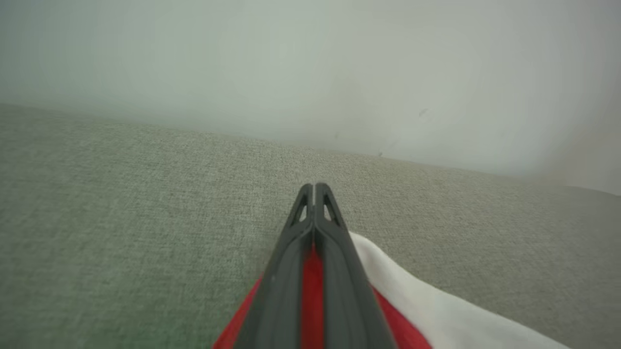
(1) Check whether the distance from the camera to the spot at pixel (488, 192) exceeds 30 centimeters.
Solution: no
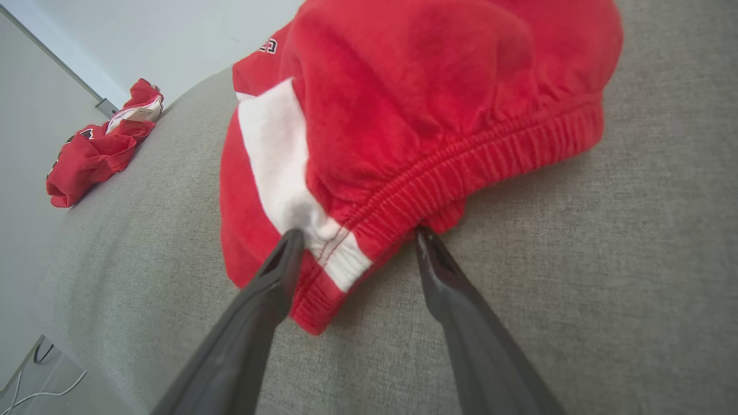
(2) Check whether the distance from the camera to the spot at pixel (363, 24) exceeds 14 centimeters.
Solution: no
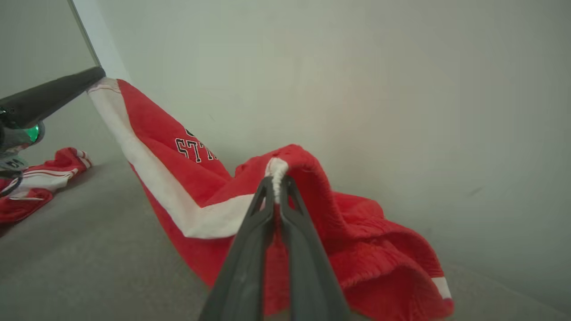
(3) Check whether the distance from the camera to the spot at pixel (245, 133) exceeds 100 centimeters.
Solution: no
